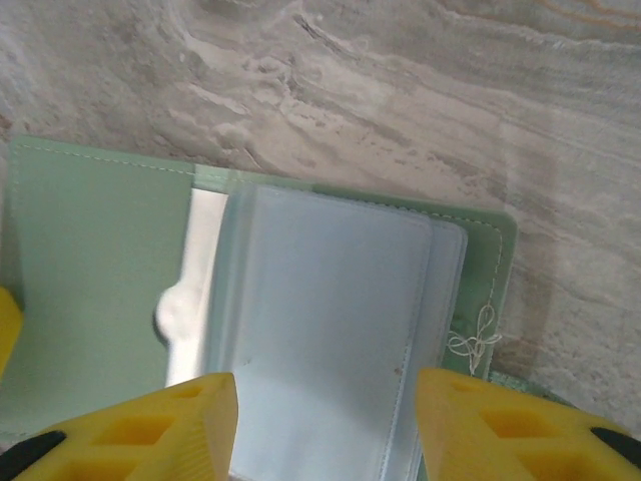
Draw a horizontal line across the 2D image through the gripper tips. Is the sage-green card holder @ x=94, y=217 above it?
yes
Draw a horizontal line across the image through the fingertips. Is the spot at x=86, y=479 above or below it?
below
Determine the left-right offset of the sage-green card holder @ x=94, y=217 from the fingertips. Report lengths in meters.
0.094 meters left
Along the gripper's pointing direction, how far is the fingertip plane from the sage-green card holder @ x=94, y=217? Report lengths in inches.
approx. 3.1 inches
